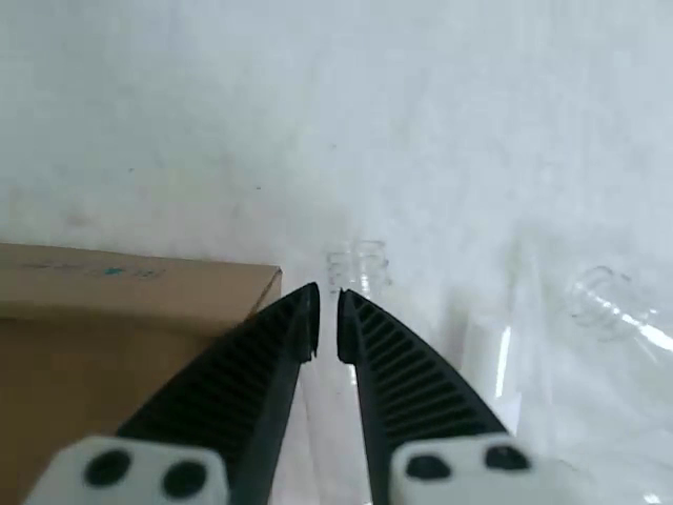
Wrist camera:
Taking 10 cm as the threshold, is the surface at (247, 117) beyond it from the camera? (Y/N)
Y
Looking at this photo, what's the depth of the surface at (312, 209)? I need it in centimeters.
15.0 cm
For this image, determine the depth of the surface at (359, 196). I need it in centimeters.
14.9 cm
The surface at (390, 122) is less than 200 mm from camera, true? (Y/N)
Y
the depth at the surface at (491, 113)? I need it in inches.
5.6 in
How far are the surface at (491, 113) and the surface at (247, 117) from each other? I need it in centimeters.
7.4 cm
